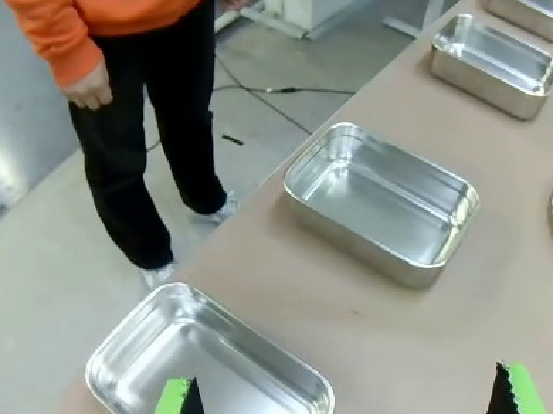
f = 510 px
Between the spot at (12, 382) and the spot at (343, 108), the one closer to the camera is the spot at (343, 108).
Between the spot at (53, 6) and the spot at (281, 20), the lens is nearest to the spot at (53, 6).
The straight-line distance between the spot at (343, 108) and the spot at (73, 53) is 0.43 m.
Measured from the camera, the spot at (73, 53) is 0.75 m away.
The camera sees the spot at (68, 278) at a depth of 1.57 m.
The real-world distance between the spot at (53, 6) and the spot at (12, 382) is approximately 1.16 m.
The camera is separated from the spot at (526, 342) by 0.46 m.
